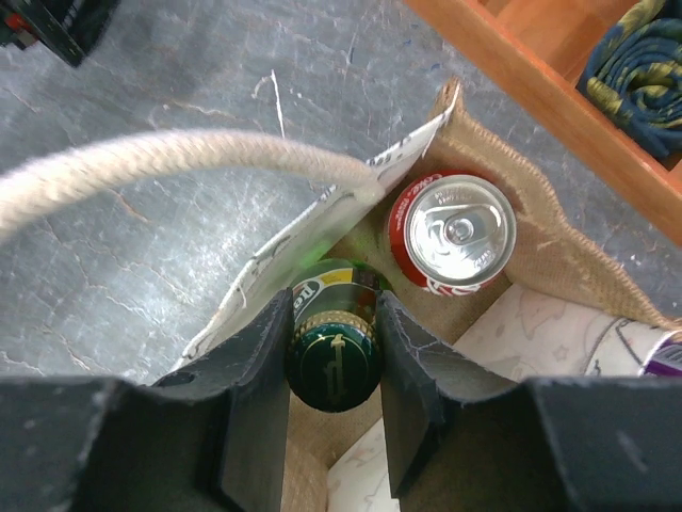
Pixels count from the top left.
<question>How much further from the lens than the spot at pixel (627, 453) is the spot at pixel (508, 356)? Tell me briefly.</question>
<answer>Estimated 21.2 cm.</answer>
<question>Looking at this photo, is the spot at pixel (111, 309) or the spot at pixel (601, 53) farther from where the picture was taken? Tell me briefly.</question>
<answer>I think the spot at pixel (111, 309).</answer>
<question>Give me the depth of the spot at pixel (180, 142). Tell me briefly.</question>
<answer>The spot at pixel (180, 142) sits about 9.2 cm away.</answer>
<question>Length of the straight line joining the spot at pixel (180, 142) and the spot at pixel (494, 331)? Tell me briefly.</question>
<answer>Estimated: 24.3 cm.</answer>
